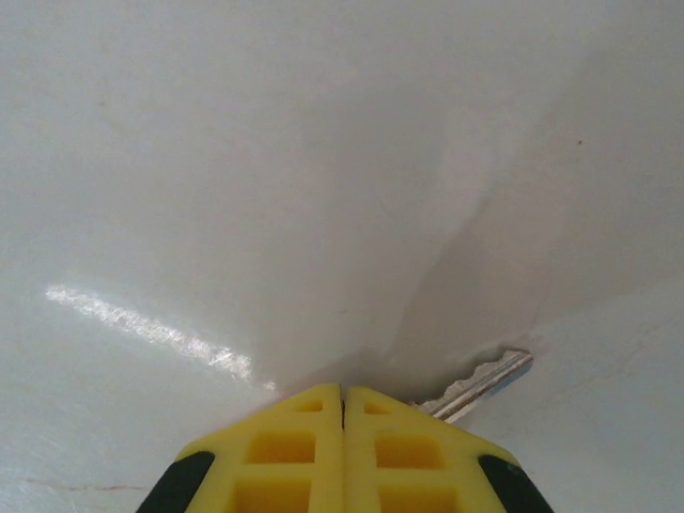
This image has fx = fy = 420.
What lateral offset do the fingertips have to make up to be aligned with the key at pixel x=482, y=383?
Right: 1.3 inches
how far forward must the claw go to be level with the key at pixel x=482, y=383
0.2 inches
